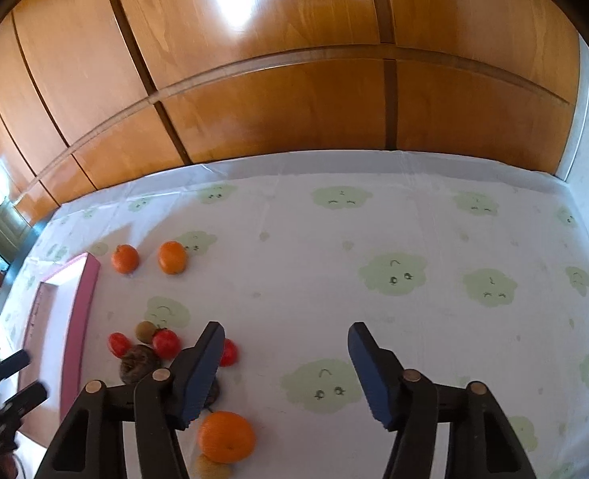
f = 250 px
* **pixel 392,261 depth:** 22.4 centimeters
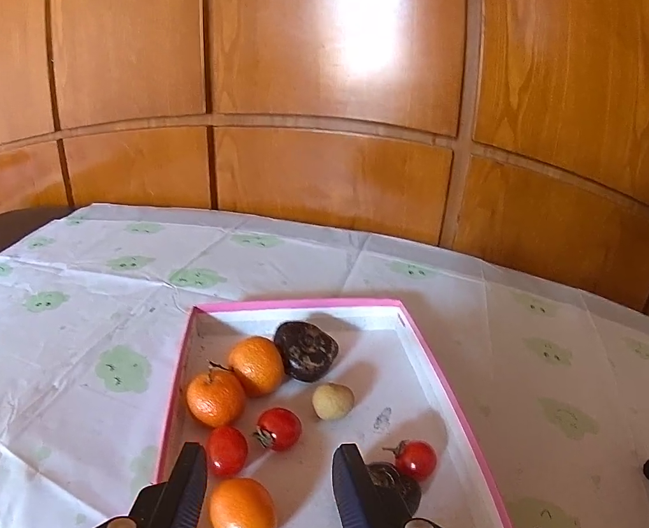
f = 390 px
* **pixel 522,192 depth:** 51.5 centimeters
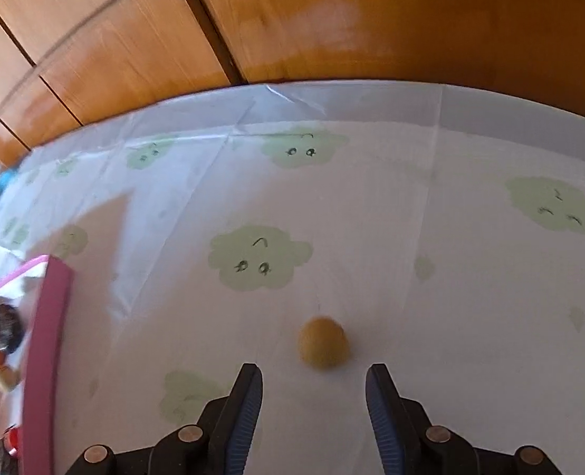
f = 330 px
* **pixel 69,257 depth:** 26.3 centimeters
